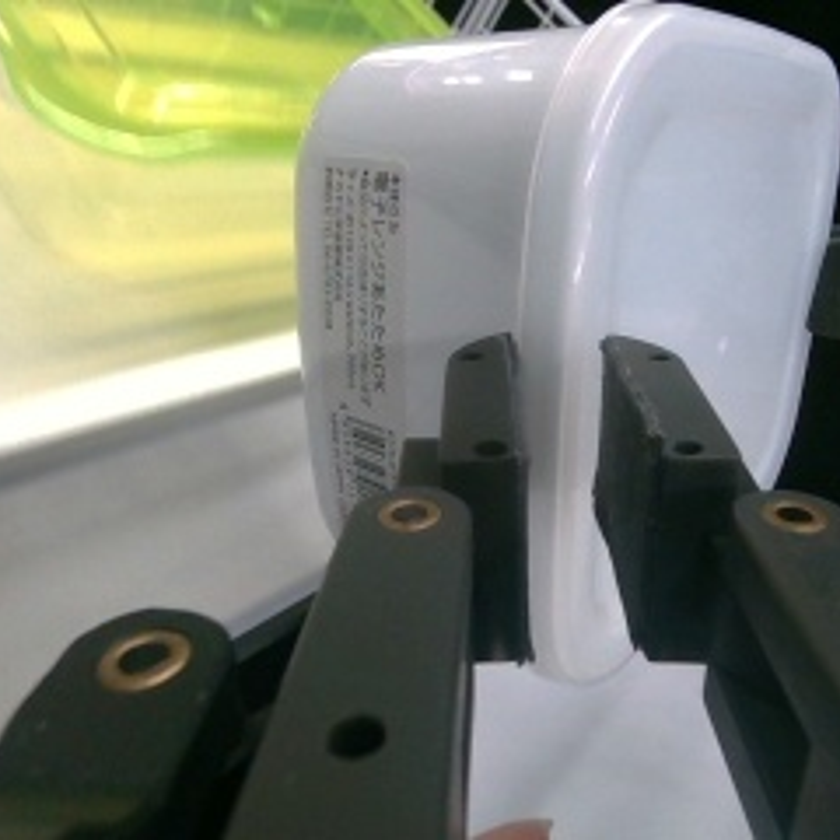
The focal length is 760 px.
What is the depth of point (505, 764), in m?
0.384
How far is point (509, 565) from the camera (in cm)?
8.6
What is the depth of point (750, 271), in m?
0.186
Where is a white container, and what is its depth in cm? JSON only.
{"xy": [565, 183], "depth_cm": 11.6}
